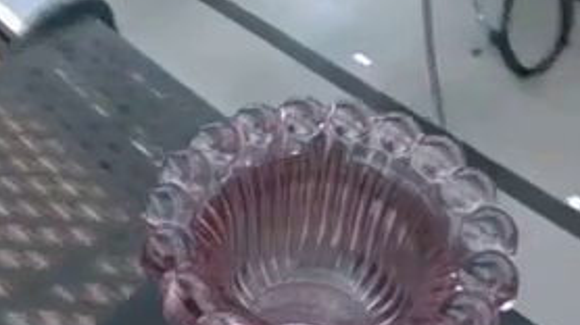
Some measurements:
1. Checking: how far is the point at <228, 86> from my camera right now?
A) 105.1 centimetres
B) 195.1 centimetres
B
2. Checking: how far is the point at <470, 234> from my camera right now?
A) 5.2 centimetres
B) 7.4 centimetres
B
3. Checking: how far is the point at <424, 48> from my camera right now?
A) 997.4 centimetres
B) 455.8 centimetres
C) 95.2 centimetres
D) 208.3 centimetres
D
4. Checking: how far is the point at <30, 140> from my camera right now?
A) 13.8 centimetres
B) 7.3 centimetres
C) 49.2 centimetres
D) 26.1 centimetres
D
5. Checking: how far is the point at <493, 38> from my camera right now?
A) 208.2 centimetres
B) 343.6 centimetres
A
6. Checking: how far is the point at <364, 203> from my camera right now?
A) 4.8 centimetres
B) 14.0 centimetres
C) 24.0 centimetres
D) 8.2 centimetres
D
